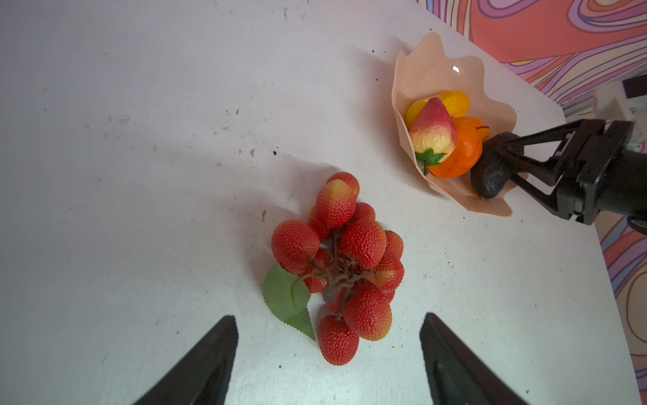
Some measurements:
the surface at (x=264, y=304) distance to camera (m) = 0.21
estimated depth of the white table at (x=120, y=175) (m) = 0.19
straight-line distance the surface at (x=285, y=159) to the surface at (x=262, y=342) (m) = 0.17
